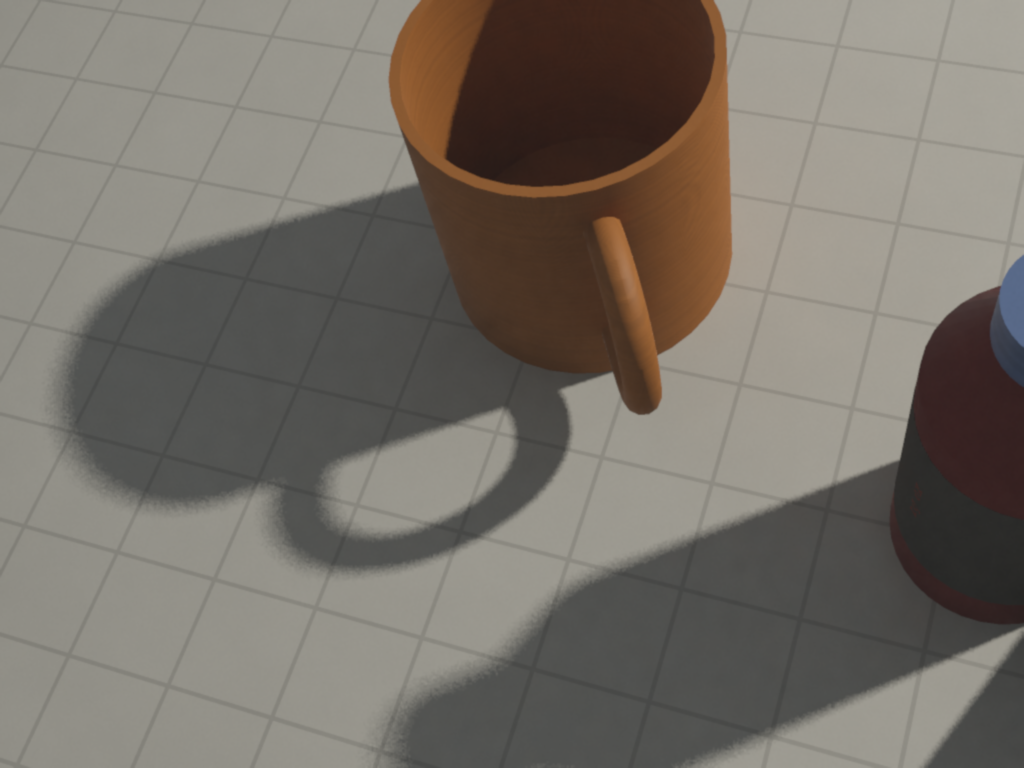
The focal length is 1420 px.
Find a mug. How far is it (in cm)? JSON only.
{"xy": [567, 128], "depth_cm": 44.7}
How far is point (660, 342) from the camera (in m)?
0.41
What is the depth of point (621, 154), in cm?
44.7
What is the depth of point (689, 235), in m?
0.38
